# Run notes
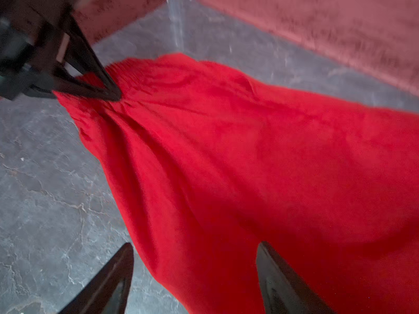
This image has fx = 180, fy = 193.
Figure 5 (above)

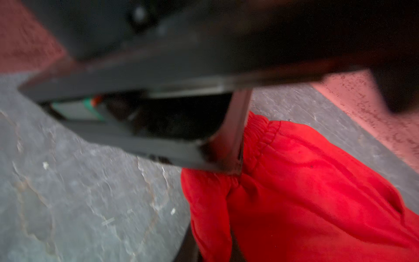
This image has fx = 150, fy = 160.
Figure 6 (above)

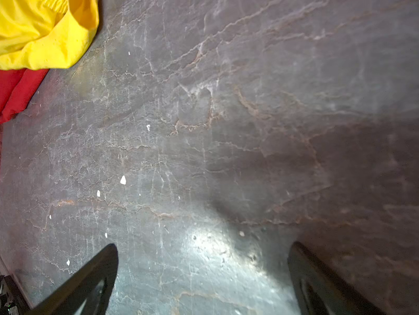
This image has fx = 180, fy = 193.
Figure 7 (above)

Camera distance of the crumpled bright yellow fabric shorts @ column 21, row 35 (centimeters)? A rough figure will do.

~23 cm

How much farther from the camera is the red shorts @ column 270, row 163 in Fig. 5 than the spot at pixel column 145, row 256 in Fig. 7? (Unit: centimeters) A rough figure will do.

7 cm

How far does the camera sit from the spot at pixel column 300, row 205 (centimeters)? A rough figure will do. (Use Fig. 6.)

~15 cm

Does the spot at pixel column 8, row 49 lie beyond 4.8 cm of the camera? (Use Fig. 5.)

yes

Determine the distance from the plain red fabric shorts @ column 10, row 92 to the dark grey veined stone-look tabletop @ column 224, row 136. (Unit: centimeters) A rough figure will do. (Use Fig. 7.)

~45 cm

